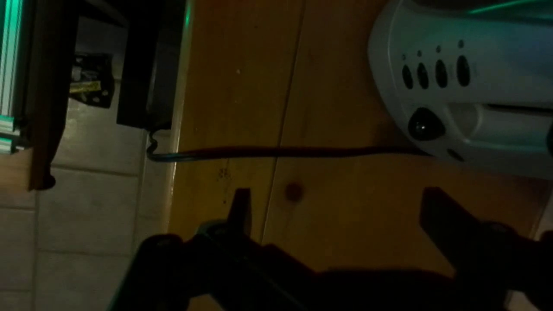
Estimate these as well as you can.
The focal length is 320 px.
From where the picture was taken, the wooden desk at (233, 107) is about 25.0 cm away.
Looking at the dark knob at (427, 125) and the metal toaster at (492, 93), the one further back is the dark knob.
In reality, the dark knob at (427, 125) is 2.3 cm wide.
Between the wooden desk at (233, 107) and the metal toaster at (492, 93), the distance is 17.0 cm.
